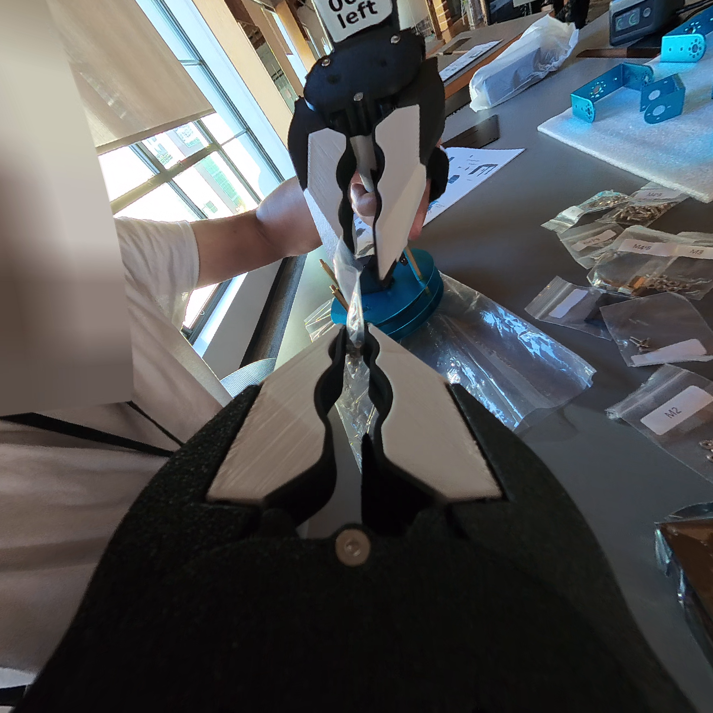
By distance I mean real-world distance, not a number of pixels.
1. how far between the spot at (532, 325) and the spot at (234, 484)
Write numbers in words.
twenty-three centimetres
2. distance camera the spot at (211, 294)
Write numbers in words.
two hundred forty-eight centimetres
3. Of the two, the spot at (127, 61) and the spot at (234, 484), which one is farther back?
the spot at (127, 61)
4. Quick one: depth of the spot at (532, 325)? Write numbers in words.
twenty-three centimetres
